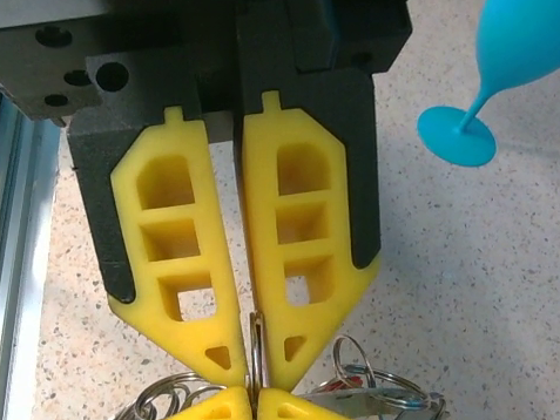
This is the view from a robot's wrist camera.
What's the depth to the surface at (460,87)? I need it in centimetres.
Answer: About 48.4 centimetres.
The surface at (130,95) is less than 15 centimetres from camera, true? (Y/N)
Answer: Y.
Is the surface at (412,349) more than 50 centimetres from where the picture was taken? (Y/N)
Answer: N.
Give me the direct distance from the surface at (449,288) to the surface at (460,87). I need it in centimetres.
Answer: About 24.0 centimetres.
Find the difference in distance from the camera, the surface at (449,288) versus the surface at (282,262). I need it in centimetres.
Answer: About 24.4 centimetres.
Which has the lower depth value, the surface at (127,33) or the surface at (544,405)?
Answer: The surface at (127,33).
